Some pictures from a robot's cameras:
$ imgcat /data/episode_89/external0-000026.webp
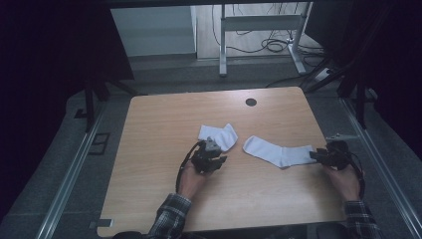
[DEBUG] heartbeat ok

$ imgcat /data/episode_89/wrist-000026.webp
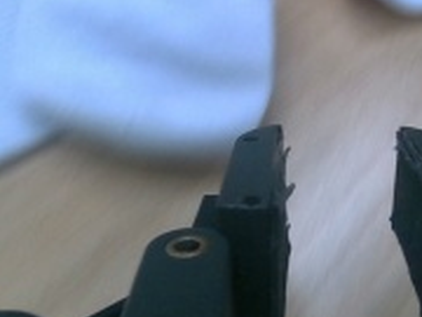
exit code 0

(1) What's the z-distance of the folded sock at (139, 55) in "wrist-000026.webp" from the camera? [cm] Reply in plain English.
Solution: Roughly 17 centimeters.
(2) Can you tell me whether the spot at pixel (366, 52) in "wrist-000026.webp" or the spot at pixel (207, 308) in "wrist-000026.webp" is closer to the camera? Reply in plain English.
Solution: It looks like the spot at pixel (207, 308) in "wrist-000026.webp" is nearer.
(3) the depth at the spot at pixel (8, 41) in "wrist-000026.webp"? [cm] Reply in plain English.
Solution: Maybe 19 centimeters.
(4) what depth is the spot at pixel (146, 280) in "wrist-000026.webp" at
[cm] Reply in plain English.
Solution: It's 7 centimeters away.
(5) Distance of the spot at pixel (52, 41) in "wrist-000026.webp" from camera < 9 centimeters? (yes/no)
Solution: no
